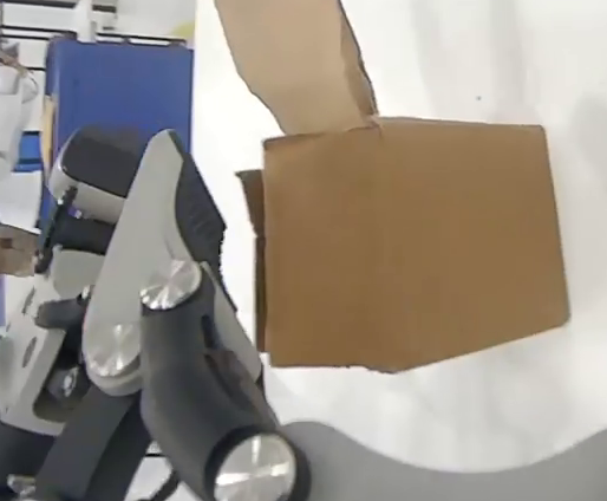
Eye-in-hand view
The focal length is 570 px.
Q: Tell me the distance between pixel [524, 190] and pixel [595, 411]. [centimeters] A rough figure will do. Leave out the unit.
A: 9
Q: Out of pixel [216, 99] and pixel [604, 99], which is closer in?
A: pixel [604, 99]
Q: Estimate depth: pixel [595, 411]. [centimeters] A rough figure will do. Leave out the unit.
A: 21
